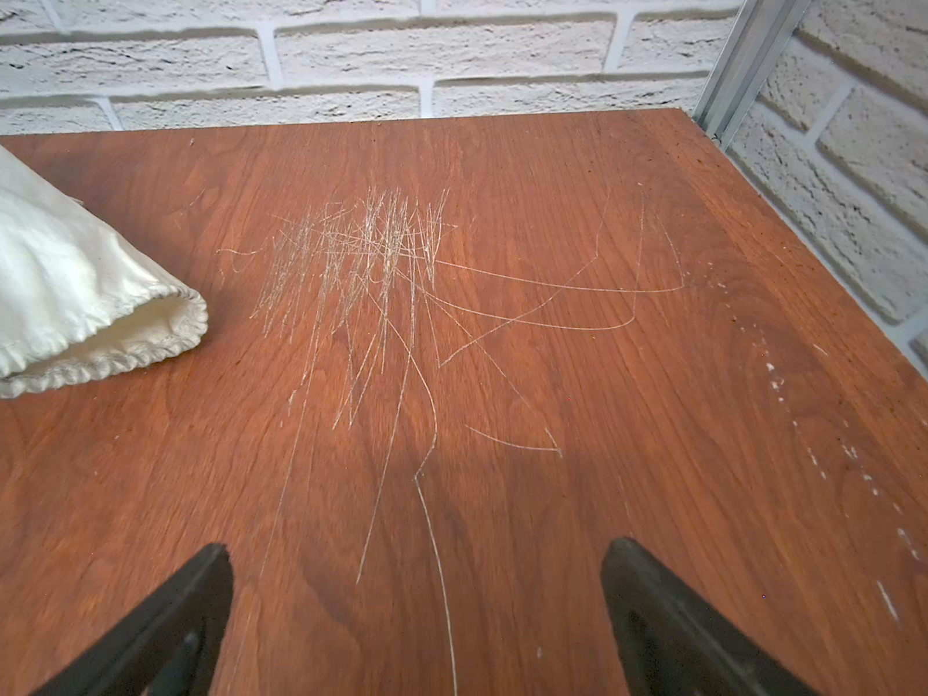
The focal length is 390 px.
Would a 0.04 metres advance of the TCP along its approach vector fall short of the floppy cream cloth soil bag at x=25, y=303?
yes

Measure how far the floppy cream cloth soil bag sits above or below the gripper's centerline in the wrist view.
up by 0.027 metres

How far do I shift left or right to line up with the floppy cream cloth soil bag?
left by 0.173 metres

